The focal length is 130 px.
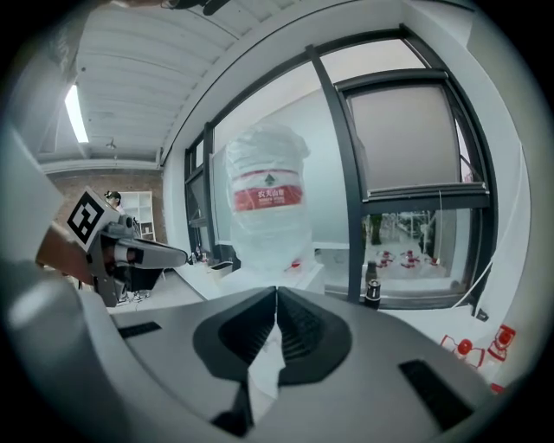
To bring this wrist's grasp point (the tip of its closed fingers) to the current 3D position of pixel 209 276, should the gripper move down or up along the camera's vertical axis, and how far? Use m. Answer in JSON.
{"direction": "down", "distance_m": 0.636}

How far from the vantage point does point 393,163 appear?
0.605m

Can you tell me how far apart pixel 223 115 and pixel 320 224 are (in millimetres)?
1879

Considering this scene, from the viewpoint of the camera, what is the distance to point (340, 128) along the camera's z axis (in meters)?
0.644

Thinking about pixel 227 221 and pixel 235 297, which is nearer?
pixel 235 297

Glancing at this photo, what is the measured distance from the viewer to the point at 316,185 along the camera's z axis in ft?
2.828

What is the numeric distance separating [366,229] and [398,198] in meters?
0.259

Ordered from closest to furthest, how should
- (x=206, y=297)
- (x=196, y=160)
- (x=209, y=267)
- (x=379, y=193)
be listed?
(x=379, y=193)
(x=206, y=297)
(x=209, y=267)
(x=196, y=160)

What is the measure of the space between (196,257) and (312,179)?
215.8 centimetres

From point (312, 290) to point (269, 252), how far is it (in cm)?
17.5

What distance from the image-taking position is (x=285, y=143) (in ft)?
1.066

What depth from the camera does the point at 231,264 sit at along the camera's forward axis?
135.6 centimetres

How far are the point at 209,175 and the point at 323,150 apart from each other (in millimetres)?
1497

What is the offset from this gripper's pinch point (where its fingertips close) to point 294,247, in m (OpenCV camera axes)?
(0.049, 0.017, 0.243)

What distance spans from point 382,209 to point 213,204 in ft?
5.833

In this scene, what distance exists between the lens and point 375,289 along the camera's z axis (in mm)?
563

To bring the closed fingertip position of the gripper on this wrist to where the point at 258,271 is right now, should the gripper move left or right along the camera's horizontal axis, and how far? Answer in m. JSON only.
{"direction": "left", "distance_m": 0.057}

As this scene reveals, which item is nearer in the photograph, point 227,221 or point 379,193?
point 379,193

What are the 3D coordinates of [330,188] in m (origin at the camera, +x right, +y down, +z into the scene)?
(0.334, -0.224, 0.811)

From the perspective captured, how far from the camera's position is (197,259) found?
195.6cm

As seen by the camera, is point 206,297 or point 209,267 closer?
point 206,297

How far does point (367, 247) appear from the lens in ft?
2.571

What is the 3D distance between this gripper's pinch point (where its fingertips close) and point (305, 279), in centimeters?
30.0

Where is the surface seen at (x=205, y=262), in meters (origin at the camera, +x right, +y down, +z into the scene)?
(-1.106, 0.606, 1.759)

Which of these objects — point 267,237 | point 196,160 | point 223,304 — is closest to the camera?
point 223,304

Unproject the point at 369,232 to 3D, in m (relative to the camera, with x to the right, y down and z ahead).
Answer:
(0.596, 0.067, 0.766)

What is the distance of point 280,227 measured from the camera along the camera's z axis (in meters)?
0.334
